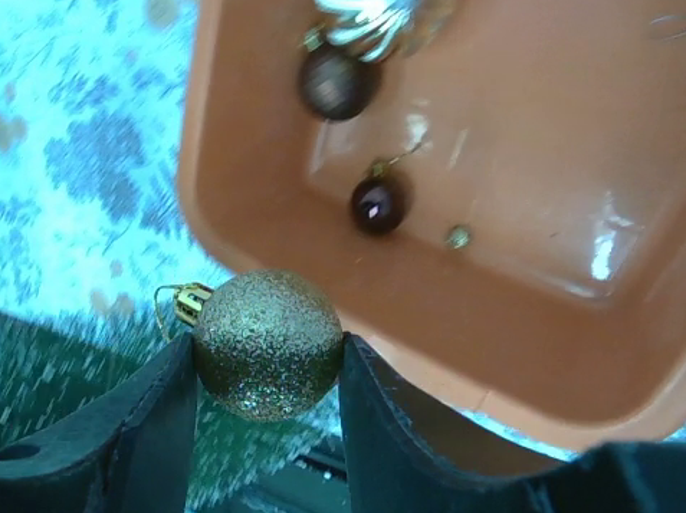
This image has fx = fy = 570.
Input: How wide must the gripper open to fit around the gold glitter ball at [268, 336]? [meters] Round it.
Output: 0.04 m
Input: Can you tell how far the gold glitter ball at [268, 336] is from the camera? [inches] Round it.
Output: 5 in
